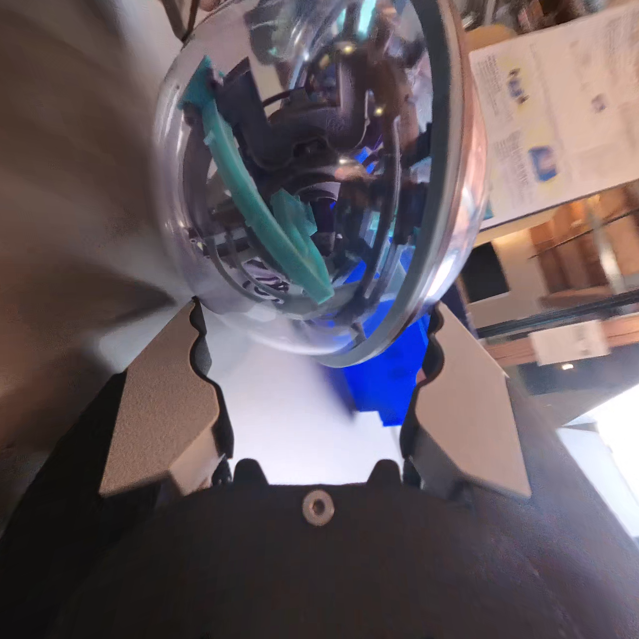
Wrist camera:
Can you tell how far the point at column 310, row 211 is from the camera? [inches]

3.7in.

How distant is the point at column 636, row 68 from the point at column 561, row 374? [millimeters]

6013mm.

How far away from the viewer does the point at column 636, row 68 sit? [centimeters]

47.0cm.

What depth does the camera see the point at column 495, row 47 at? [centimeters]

44.5cm.

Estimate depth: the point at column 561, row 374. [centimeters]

486.9cm.

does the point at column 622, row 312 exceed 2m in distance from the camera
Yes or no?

Yes.

